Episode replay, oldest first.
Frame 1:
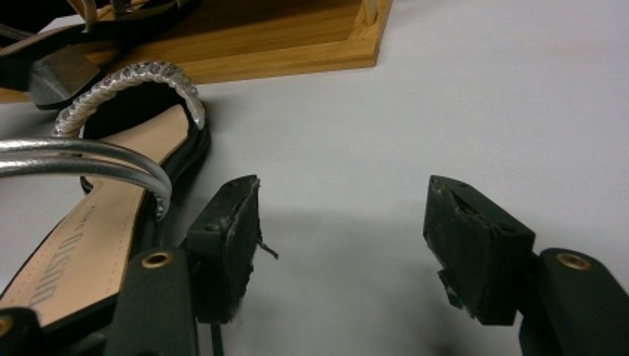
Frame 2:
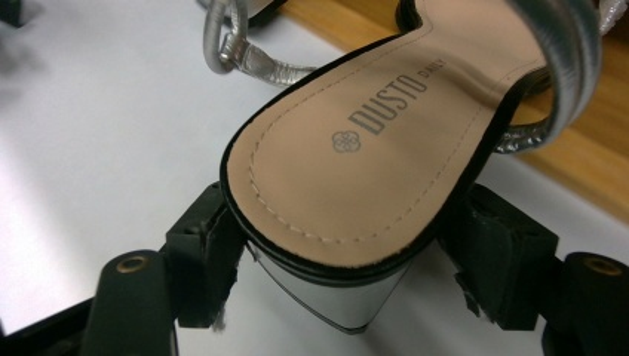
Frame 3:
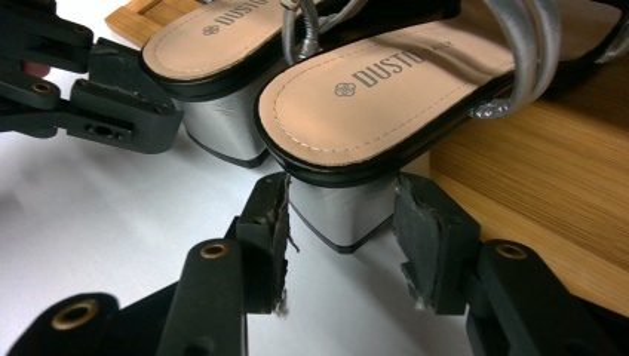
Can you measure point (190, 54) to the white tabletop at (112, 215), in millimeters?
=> 103
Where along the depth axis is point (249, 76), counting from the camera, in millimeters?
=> 128
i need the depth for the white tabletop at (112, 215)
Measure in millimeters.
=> 173
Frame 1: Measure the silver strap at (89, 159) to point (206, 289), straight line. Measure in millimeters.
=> 61
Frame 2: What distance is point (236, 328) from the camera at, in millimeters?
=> 130
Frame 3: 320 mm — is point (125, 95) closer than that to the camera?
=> Yes
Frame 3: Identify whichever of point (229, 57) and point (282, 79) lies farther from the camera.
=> point (229, 57)
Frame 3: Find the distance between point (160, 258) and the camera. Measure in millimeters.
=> 155
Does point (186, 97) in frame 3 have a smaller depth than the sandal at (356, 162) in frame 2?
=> No
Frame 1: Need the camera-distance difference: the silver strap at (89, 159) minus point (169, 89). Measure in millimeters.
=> -111
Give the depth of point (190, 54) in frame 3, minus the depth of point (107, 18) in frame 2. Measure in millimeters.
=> -90
